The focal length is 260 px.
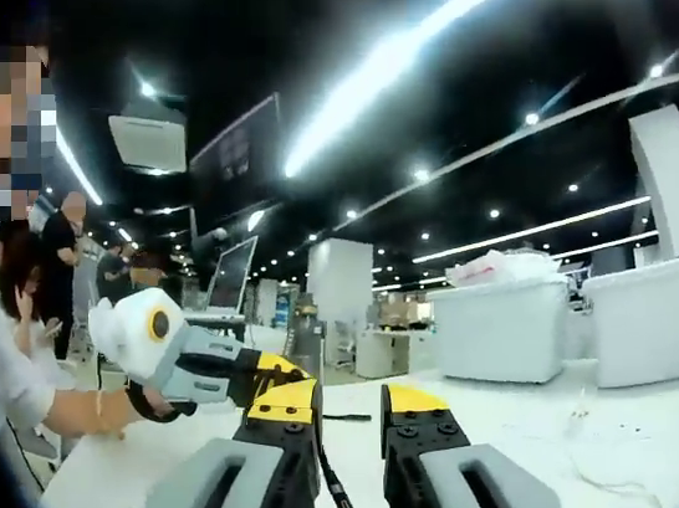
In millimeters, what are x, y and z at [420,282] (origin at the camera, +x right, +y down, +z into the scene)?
(1738, 613, 5422)

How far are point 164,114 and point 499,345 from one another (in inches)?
121.47

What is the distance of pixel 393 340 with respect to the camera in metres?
3.808

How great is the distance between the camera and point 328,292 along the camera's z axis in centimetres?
516.5

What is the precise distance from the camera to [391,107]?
7.935ft

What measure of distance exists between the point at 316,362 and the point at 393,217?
178.60 inches

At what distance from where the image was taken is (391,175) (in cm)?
358.3

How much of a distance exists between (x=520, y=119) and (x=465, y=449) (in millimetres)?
3195

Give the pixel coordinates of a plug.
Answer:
[337,494]

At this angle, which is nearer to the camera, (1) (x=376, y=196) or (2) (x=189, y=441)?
(2) (x=189, y=441)

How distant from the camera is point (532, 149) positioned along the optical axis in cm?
251.7

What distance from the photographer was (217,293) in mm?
897

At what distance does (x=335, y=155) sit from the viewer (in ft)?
10.855

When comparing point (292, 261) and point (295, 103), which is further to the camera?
point (292, 261)

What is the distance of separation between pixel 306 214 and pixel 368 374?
119.71 inches

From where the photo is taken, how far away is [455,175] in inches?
134.93

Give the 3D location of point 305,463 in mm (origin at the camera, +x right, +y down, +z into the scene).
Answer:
(-10, 54, 52)

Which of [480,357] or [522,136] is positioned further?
[522,136]
